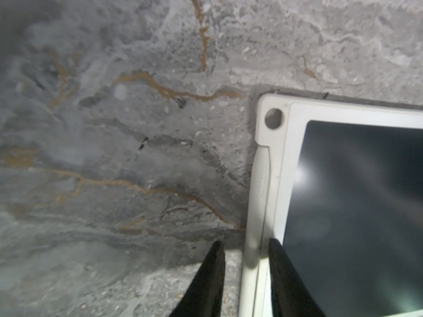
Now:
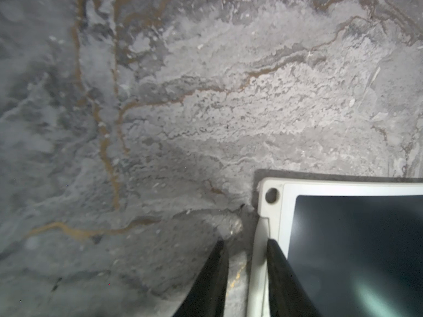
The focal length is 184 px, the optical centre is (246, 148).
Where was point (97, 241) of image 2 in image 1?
[185, 103]
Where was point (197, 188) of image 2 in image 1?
[296, 58]
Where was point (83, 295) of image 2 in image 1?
[169, 160]
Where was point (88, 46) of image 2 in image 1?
out of view
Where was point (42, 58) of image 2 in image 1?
out of view
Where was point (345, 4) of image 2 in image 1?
out of view
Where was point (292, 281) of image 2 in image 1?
on the gripper
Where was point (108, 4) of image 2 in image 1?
out of view
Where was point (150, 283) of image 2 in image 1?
[233, 163]
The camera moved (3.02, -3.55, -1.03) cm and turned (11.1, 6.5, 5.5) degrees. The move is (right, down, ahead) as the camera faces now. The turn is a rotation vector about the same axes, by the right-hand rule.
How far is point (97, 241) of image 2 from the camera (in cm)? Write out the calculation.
Same point in image 1: (185, 103)
Lens distortion: small, but non-square pixels can throw off triangulation
Depth by eye ≈ 7.4 cm
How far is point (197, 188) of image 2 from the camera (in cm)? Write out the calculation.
Same point in image 1: (296, 58)
Lens distortion: small, but non-square pixels can throw off triangulation
Depth by eye ≈ 8.4 cm
